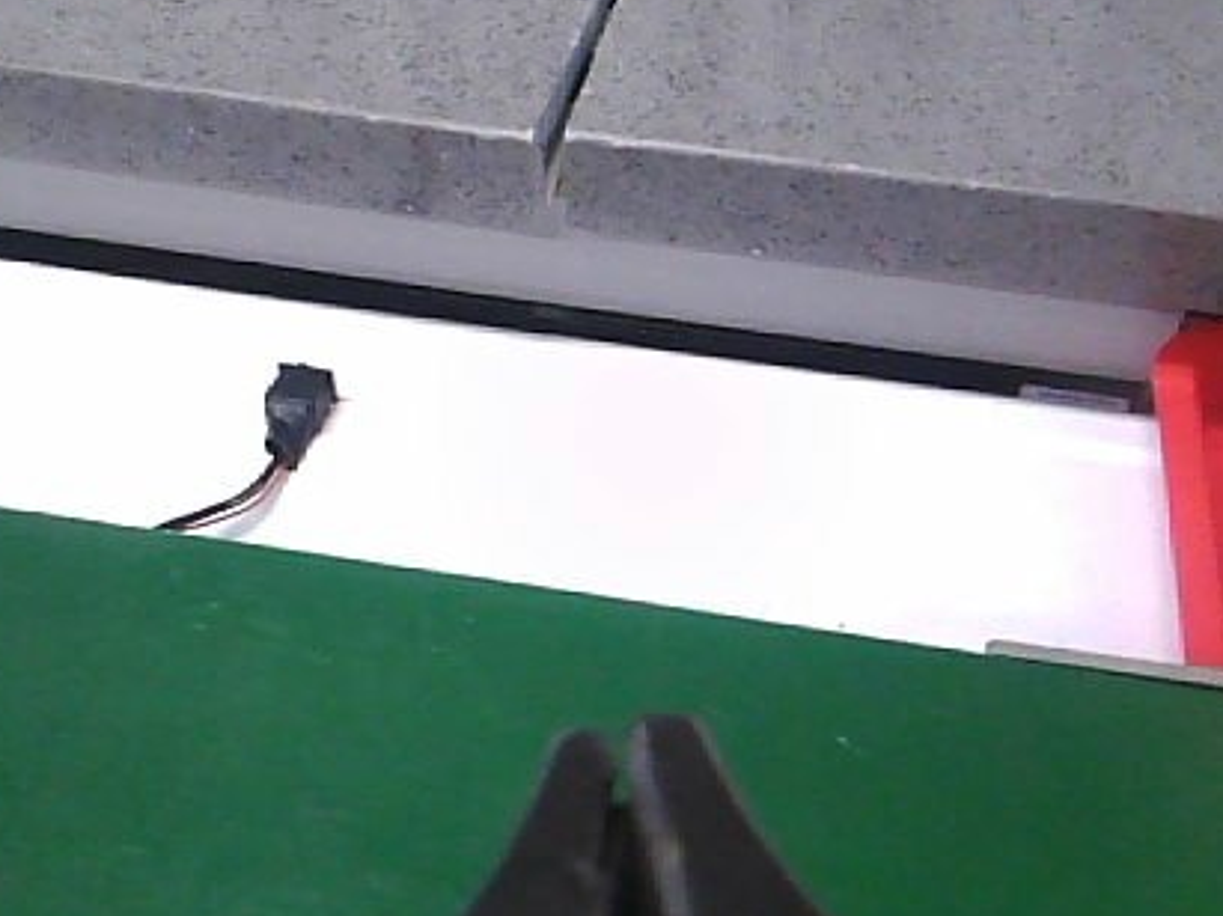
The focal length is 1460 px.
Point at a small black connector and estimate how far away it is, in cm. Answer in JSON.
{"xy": [302, 400], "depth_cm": 51.2}
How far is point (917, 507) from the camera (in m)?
0.497
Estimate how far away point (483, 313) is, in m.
0.565
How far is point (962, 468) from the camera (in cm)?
51.0
